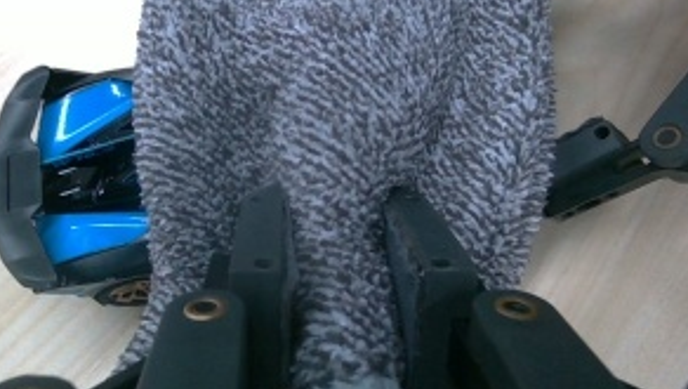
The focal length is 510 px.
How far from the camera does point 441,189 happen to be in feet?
0.34

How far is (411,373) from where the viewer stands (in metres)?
0.08

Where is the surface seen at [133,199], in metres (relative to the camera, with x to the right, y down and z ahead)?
(-0.055, 0.001, 0.128)

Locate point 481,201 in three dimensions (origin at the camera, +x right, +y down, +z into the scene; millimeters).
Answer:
(26, 1, 102)

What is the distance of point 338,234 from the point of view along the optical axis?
0.09 meters

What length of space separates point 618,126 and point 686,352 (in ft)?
0.22

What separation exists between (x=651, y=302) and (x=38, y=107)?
17.2 centimetres

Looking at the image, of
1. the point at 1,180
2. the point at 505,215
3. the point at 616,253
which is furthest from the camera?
the point at 616,253

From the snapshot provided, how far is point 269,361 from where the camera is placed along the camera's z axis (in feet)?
0.25

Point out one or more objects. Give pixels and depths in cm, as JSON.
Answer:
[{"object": "cloth", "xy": [338, 64], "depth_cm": 10.3}]

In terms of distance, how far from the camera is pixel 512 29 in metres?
0.11

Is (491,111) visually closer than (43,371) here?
Yes

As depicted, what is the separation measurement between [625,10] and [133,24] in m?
0.18

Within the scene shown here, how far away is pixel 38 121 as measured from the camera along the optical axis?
132 mm

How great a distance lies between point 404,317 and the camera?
8.5cm

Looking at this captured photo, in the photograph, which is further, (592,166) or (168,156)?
(592,166)

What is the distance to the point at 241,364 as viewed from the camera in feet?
0.20

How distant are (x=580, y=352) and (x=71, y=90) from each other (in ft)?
0.45
